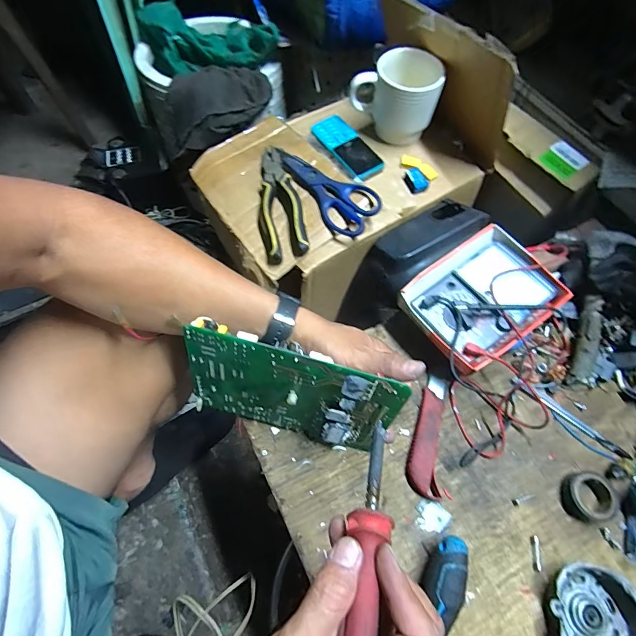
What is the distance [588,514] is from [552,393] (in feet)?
0.440

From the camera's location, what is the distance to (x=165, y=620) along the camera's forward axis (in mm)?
602

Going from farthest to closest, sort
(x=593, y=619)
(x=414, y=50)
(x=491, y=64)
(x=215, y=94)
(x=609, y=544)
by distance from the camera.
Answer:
(x=215, y=94)
(x=414, y=50)
(x=491, y=64)
(x=609, y=544)
(x=593, y=619)

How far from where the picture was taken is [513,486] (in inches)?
16.35

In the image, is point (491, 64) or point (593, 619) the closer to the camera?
point (593, 619)

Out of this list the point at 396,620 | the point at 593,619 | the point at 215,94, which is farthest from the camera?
the point at 215,94

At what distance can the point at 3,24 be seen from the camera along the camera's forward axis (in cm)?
76.8

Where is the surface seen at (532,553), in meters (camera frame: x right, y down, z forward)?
(0.222, 0.244, 0.385)

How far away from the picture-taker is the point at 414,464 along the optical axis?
1.344 ft

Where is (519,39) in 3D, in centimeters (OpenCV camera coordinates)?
(32.8, -45.4, 60.7)

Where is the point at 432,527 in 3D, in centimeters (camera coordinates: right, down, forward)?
(12.0, 22.0, 39.3)

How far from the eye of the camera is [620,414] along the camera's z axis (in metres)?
0.460

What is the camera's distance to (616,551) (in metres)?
0.390

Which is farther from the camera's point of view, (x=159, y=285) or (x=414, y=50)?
(x=414, y=50)

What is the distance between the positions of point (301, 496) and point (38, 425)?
0.281 m

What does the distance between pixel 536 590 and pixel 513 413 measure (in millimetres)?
176

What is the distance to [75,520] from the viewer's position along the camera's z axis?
1.334ft

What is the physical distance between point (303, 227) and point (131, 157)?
64.1 cm

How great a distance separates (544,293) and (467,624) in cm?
36.1

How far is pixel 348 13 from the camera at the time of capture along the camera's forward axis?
58.1 cm

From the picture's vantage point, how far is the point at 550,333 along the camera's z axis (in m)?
0.501

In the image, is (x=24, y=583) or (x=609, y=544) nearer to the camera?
(x=24, y=583)

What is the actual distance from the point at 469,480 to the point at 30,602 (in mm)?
416
